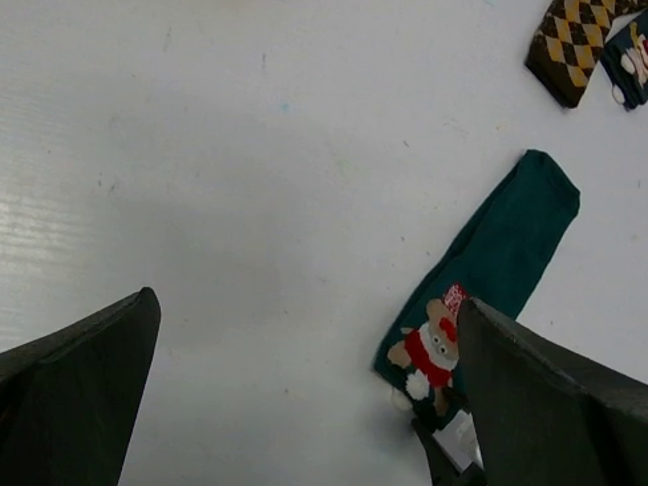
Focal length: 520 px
With respect to the gripper tips, the lateral displacement of the teal fabric at pixel x=498, y=255 is 14.4 cm right.
